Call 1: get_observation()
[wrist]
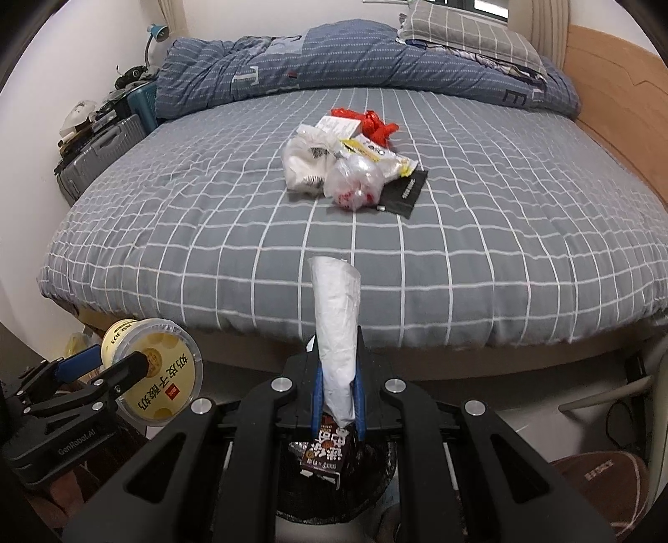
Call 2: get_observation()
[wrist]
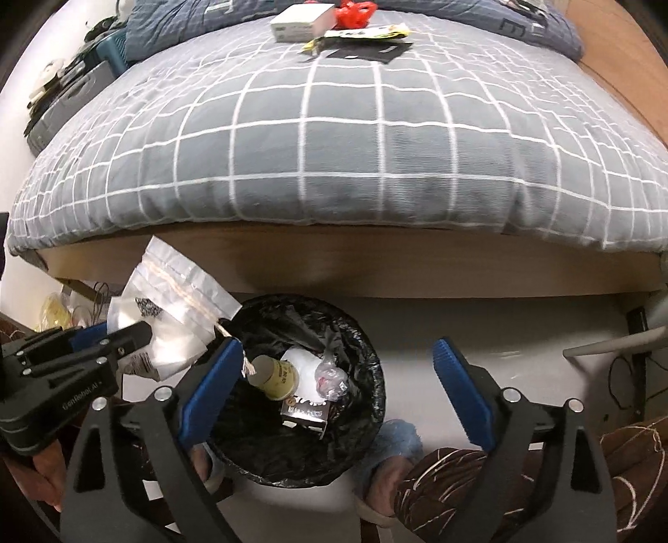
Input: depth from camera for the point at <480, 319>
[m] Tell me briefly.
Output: Depth: 0.566m.
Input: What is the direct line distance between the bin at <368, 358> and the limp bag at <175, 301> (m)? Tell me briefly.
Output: Around 0.241m, point to point.
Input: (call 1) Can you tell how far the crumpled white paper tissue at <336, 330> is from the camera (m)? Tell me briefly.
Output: It's about 0.107m away.
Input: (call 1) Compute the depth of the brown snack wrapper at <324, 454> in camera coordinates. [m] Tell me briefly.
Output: I'd say 0.473m.
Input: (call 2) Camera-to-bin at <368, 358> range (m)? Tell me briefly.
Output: Roughly 0.318m.
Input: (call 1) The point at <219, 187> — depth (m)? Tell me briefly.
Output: That's 0.371m.
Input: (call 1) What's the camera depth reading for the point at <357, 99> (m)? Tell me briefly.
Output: The depth is 0.697m.
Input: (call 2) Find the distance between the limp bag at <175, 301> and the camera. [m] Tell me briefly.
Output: It's 0.164m away.
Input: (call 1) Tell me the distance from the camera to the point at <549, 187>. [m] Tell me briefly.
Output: 0.319m from the camera.
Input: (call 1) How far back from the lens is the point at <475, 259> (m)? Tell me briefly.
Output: Depth: 0.238m.
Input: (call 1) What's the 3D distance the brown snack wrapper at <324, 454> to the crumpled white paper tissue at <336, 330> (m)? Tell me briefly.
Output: ~0.531m
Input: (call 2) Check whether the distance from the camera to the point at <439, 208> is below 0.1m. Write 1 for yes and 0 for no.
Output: 0
